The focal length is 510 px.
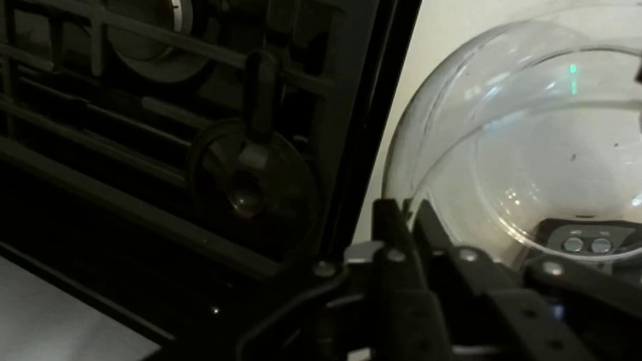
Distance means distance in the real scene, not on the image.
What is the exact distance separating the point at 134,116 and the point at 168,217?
9.1 centimetres

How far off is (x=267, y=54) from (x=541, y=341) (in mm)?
244

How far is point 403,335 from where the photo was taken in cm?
9.1

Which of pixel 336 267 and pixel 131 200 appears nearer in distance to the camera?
pixel 336 267

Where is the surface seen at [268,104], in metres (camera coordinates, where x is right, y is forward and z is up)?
(-0.033, 0.316, 0.047)

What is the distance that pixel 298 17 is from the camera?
0.327 m

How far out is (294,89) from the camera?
0.322 meters

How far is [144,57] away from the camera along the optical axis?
0.394 m

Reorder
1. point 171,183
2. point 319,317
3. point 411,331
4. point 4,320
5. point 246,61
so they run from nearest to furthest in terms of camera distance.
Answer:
point 411,331 → point 319,317 → point 246,61 → point 171,183 → point 4,320

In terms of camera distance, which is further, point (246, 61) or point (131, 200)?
point (131, 200)

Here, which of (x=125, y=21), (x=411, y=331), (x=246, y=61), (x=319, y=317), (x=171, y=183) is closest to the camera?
(x=411, y=331)

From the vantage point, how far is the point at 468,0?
291mm

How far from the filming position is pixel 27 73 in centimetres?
42.6

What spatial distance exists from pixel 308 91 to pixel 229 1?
11.8 cm

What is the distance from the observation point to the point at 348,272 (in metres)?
0.124

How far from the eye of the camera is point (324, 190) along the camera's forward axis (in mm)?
332

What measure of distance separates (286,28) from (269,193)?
0.111 m

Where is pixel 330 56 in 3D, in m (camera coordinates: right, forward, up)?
(0.005, 0.302, 0.073)

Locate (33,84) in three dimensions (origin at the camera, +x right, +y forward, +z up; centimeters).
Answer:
(-24.4, 42.9, 8.2)

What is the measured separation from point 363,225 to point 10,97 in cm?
32.0

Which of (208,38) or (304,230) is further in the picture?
(208,38)

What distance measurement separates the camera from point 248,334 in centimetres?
9.8

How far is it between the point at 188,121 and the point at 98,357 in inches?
14.48
